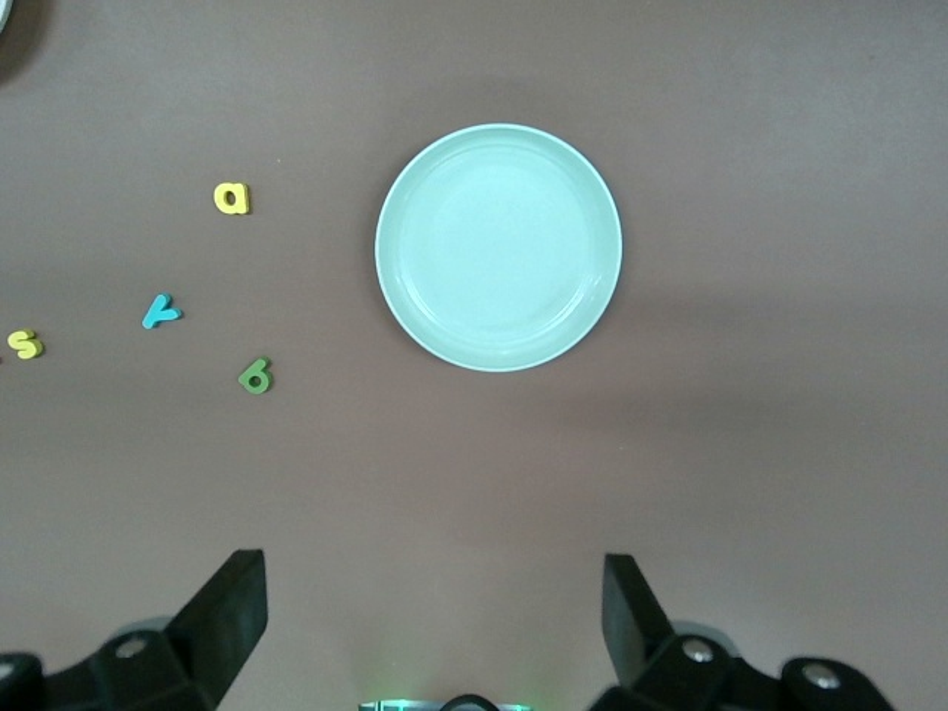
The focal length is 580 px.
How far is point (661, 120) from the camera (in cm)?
45.3
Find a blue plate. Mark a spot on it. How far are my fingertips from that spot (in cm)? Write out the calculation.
Where the fingertips would meet: pixel (440, 566), depth: about 16.4 cm
Blue plate: pixel (498, 237), depth: about 47.7 cm
Forward = object depth - fingertip depth = 47.7 - 16.4 = 31.3 cm
Right of the fingertips: about 2.8 cm
Down from the fingertips: about -15.9 cm
Straight-line distance = sqrt(forward^2 + right^2 + down^2) = sqrt(31.3^2 + 2.8^2 + (-15.9)^2) = 35.2 cm
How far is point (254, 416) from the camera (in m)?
0.53
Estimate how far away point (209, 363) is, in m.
0.52
